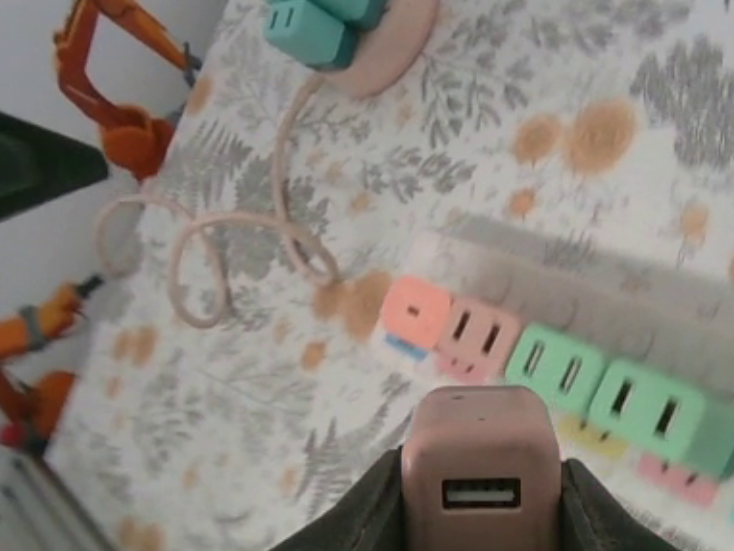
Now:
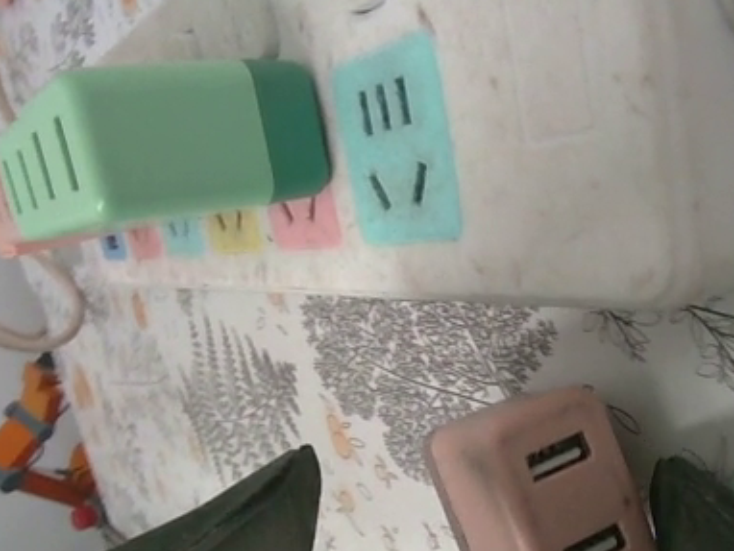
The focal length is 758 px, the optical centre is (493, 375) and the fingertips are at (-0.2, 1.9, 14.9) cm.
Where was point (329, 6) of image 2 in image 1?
out of view
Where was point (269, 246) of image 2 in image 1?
[627, 466]
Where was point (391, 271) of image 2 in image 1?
out of view
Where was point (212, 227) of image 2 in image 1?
[569, 418]
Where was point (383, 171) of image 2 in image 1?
out of view
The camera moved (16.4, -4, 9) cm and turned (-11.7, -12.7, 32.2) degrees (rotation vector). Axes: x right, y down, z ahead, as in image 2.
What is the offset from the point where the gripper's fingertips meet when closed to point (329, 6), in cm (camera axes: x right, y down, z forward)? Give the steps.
Same point in image 1: out of view, so can't triangulate
Estimated depth: about 13.7 cm
Right of the camera = (x - centre x) * depth / focal length = (329 - 493) * 13.7 / 758 = -3.0 cm
Down from the camera = (y - centre y) * depth / focal length = (6 - 375) * 13.7 / 758 = -6.7 cm
From the fingertips = (right, down, depth) - fingertips = (-3.0, -6.7, 13.7) - (-0.2, 1.9, 14.9) = (-2.8, -8.6, -1.2) cm
Is that point where the fingertips would close? no
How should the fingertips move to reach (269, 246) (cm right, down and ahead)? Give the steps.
Same point in image 1: (627, 466)
Lens distortion: small
Corrected for the turn = (627, 466) rotated by (11.7, 12.7, -32.2) degrees = (790, 178)
Shift in x = 790 - 269 = 521 px
Pixels from centre = 790 - 493 = 297 px
Depth = (focal length * move right - pixels from centre * move ahead) / shift = (758 * 16.4 - 297 * 9) / 521 = (12431.2 - 2673) / 521 = 9758.2 / 521 = 18.7 cm
Right of the camera = (x - centre x) * depth / focal length = (269 - 493) * 18.7 / 758 = -5.5 cm
Down from the camera = (y - centre y) * depth / focal length = (246 - 375) * 18.7 / 758 = -3.2 cm
From the fingertips = (right, down, depth) - fingertips = (-5.5, -3.2, 18.7) - (-0.2, 1.9, 14.9) = (-5.3, -5.1, 3.8) cm
Is that point where the fingertips would close? no
